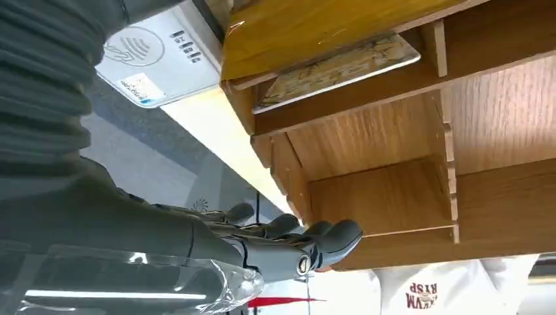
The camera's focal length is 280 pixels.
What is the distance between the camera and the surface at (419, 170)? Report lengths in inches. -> 8.4 inches
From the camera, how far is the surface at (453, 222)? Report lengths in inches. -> 7.4 inches
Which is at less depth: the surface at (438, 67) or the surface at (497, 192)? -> the surface at (438, 67)
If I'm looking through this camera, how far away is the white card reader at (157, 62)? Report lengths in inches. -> 7.2 inches
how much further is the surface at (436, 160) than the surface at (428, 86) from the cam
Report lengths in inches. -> 2.5 inches
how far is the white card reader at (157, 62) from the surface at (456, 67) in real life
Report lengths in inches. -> 6.7 inches
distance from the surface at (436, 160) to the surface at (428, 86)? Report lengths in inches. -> 3.2 inches
